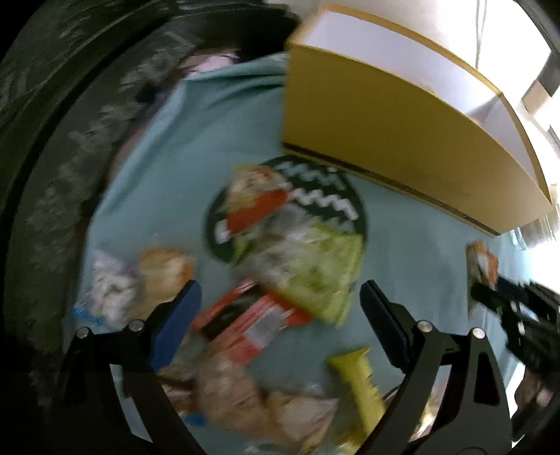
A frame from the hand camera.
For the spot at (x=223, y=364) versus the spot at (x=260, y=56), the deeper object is the spot at (x=260, y=56).
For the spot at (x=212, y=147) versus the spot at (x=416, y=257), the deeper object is the spot at (x=212, y=147).
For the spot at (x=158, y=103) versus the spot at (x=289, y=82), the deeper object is the spot at (x=158, y=103).
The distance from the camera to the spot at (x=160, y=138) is 191 mm.
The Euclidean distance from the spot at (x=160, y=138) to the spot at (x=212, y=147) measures 60 mm.
